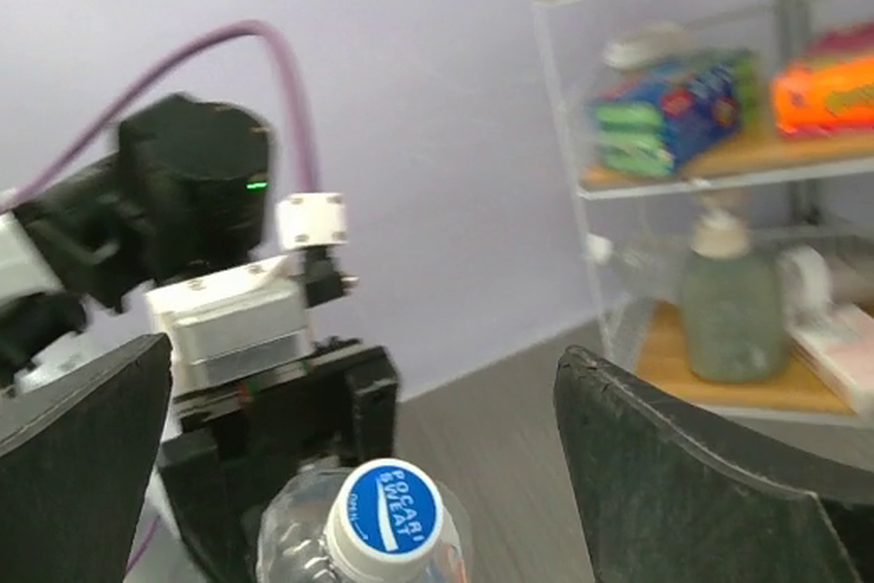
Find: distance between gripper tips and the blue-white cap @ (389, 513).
5.1 cm.
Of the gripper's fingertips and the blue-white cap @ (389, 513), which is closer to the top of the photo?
The gripper's fingertips.
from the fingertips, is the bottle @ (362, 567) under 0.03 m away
No.
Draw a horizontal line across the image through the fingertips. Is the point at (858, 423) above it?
No.
